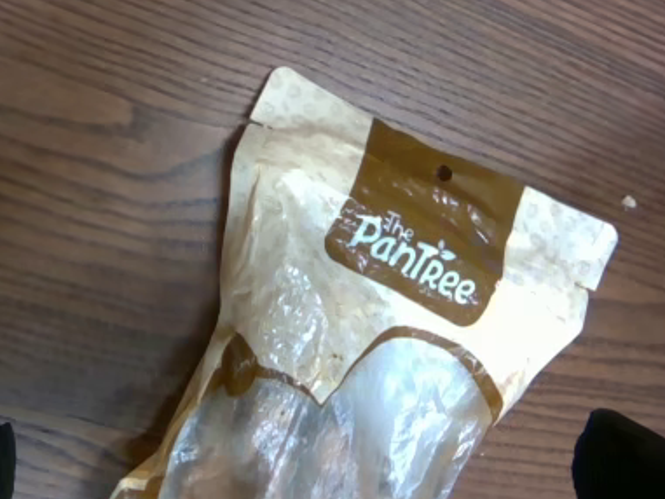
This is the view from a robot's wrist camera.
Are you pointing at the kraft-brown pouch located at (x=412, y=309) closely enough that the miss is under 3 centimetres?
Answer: no
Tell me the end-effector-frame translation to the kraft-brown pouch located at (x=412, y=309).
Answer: right by 5.3 centimetres, down by 4.5 centimetres, forward by 10.9 centimetres
